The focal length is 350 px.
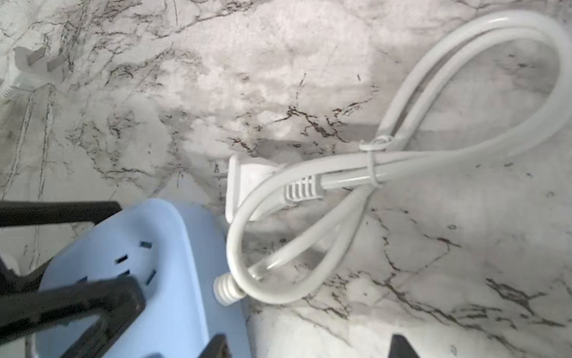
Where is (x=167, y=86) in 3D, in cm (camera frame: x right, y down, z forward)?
(-7.2, -5.4, 21.8)

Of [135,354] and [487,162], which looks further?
[135,354]

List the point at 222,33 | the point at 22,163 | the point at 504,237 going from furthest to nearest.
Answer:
the point at 22,163
the point at 222,33
the point at 504,237

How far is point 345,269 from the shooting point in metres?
0.147

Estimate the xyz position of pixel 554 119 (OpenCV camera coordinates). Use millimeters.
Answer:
(98, -20, 120)

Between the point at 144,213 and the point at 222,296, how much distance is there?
5.1 cm

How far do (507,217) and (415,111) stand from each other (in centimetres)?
5.2

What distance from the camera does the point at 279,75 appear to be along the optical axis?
18.1 cm

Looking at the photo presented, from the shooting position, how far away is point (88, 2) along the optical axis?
0.910 ft

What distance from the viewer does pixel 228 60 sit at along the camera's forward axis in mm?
200

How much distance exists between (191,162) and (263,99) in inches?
2.05

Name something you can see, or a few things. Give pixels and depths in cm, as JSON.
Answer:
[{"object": "marble counter", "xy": [528, 344], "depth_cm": 11.4}, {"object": "white plug", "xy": [250, 180], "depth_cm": 15.7}]

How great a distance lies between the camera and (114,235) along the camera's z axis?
168 mm

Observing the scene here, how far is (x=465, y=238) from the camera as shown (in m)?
0.128

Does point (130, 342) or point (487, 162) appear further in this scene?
point (130, 342)

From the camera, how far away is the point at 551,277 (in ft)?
0.374

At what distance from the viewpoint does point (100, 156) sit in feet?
0.763

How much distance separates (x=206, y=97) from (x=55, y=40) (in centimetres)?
17.3
